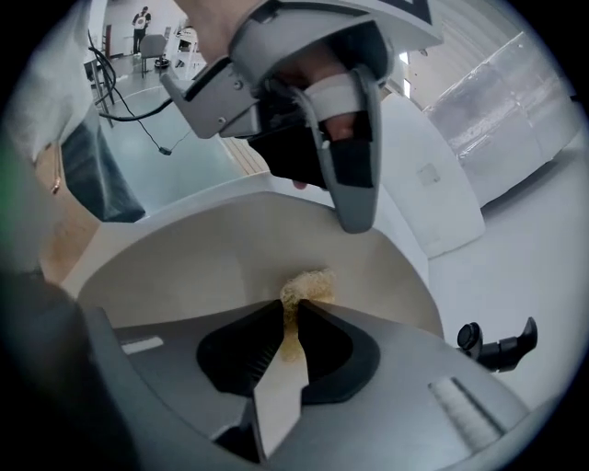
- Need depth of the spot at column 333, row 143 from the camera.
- 3.0 in from the camera.
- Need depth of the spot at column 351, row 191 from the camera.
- 3.8 in from the camera.
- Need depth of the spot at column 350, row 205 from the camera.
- 4.0 in from the camera.
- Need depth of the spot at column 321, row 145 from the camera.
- 3.2 in from the camera.
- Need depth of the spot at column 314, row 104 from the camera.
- 2.7 in from the camera.
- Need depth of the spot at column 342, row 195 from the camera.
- 3.9 in from the camera.
